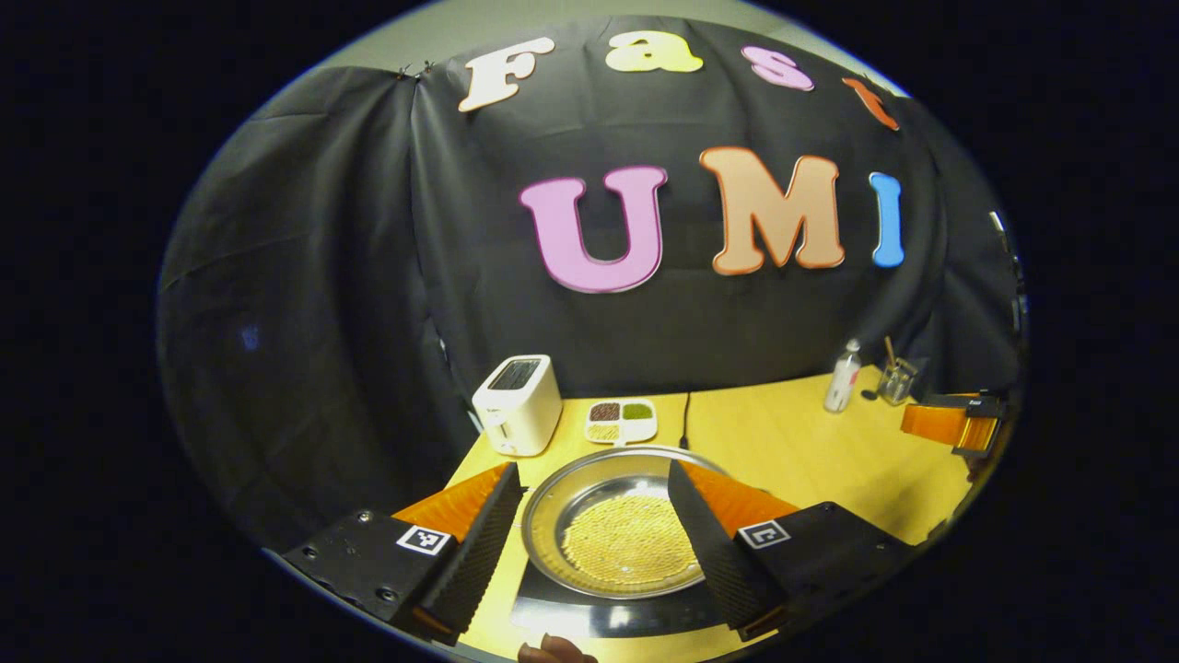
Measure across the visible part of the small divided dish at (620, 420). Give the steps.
Real span: about 15.4 cm
Edge pixels: (586, 422), (656, 422)
Span in pixels = 656 - 586 = 70 px
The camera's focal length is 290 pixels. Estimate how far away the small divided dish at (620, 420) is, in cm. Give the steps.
Depth = focal length * real span / span in pixels = 290 * 15.4 / 70 = 63.8 cm
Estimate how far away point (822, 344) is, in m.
0.589
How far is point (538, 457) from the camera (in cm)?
54.4
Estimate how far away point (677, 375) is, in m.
0.684
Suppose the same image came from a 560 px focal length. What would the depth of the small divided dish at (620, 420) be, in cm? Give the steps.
Depth = focal length * real span / span in pixels = 560 * 15.4 / 70 = 123.2 cm
